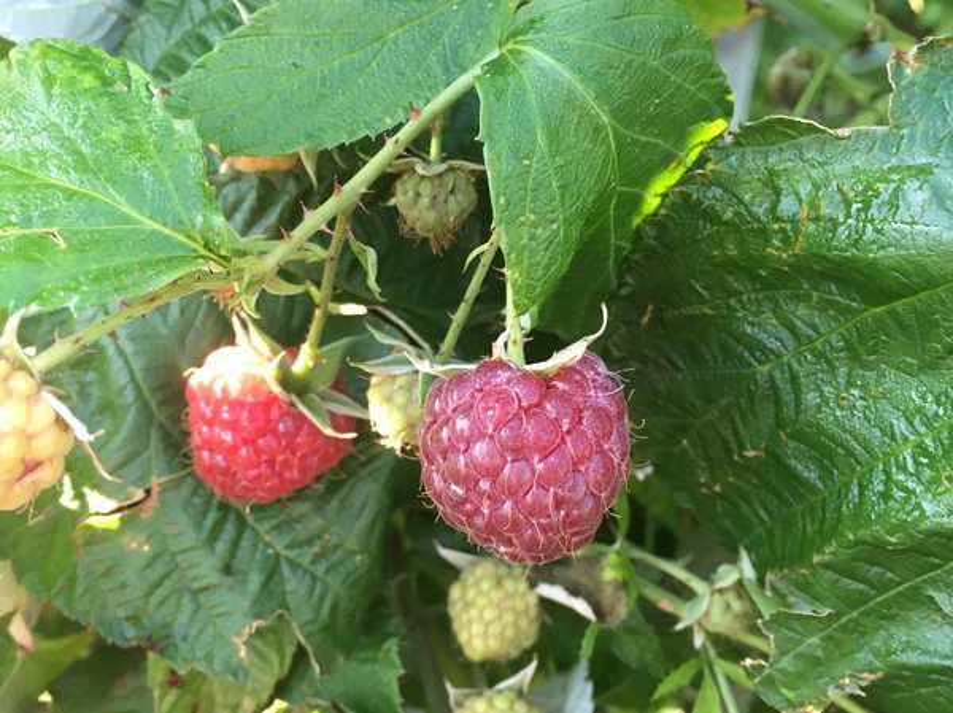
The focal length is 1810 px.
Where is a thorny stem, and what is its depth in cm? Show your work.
Position in the image: (372, 167)
Edge pixels: (266, 269), (496, 51)
Size in the image = √((496 - 266)² + (269 - 51)²) = 317 px
Physical size ≈ 3.4 cm
Distance from the camera = focal length × physical size / size in the image = 1810 × 3.4 / 317 = 19.4 cm
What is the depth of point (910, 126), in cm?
20.3
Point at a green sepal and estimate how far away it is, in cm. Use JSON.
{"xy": [318, 413], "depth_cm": 22.0}
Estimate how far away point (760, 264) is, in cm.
21.6
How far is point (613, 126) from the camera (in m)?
0.196
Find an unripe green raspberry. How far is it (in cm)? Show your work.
Position in the image: (494, 612)
Edge pixels: (483, 562), (504, 659)
Size in the image = √((504 - 483)² + (659 - 562)²) = 99 px
Physical size ≈ 1.3 cm
Distance from the camera = focal length × physical size / size in the image = 1810 × 1.3 / 99 = 23.8 cm
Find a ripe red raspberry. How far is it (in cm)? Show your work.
Position in the image: (526, 454)
Edge pixels: (423, 475), (628, 435)
Size in the image = √((628 - 423)² + (475 - 435)²) = 209 px
Physical size ≈ 2.2 cm
Distance from the camera = focal length × physical size / size in the image = 1810 × 2.2 / 209 = 19.1 cm
